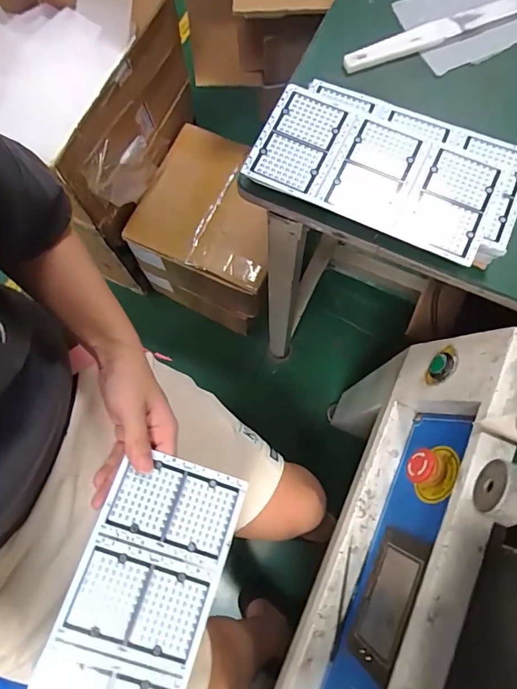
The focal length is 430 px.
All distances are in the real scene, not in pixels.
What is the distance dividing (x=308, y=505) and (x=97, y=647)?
0.982 feet

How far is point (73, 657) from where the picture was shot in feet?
1.080

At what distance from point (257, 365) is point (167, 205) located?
468 millimetres

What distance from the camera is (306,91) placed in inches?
18.50

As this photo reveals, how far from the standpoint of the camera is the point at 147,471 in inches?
14.86

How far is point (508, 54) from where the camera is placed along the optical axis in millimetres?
529

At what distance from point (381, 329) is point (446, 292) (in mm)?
363

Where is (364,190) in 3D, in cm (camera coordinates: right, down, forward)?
(10.7, -15.4, 43.8)

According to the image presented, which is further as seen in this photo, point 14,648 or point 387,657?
point 14,648

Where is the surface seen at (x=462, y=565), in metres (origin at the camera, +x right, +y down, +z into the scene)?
(0.177, 0.192, 0.365)

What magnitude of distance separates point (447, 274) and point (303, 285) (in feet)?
2.023

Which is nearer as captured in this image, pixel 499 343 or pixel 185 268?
pixel 499 343

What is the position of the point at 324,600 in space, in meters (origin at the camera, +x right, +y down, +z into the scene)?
(0.076, 0.297, 0.485)

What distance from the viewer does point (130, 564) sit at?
0.358m

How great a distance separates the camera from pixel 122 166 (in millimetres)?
810

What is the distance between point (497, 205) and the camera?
1.416 feet

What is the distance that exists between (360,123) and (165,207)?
569mm

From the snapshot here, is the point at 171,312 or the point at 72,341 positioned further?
the point at 171,312

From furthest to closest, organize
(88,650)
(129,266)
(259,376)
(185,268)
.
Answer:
(259,376) > (129,266) > (185,268) > (88,650)

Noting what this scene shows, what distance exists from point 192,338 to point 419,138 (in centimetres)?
82.3

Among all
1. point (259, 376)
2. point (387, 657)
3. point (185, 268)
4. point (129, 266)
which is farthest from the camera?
point (259, 376)

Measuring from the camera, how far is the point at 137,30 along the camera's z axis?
89.5 centimetres

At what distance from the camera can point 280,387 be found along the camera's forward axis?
1.141 meters
